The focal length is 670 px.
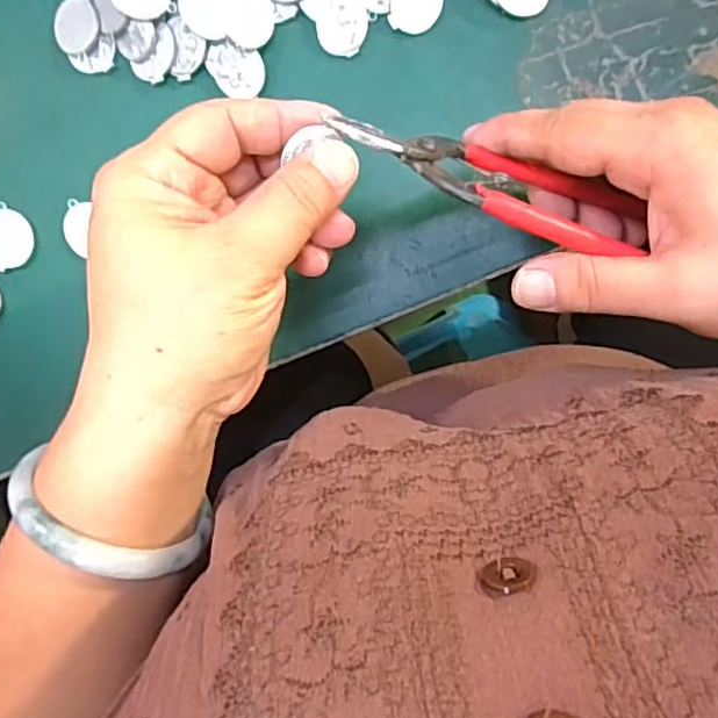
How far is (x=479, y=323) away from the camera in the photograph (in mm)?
854

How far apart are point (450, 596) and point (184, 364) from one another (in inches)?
3.86

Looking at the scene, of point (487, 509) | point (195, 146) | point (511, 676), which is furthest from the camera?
point (195, 146)

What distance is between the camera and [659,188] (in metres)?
0.20

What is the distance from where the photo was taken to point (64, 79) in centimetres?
29.9

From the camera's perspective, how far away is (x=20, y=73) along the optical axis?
0.986ft

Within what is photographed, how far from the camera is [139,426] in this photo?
7.99 inches

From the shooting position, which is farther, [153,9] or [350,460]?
[153,9]

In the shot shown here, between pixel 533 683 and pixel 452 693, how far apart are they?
0.02m

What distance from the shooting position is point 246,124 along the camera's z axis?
213 millimetres

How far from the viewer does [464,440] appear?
0.695 feet

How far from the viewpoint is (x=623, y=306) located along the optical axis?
0.21 metres

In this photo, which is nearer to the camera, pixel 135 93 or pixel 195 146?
pixel 195 146

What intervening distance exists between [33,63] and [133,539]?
0.712ft

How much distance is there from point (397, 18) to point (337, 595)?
24.0 cm

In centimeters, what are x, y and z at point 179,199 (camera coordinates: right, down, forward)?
(-5.4, -4.9, 20.6)

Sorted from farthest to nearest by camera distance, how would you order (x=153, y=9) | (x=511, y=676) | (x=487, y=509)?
(x=153, y=9) > (x=487, y=509) > (x=511, y=676)

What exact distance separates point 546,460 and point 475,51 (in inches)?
7.53

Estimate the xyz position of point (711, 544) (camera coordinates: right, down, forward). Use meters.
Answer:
(0.083, 0.044, 0.154)

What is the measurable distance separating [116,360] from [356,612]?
0.328 feet

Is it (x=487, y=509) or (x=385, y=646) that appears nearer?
(x=385, y=646)

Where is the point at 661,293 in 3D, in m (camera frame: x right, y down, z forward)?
(0.095, -0.021, 0.203)

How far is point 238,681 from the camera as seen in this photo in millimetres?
156
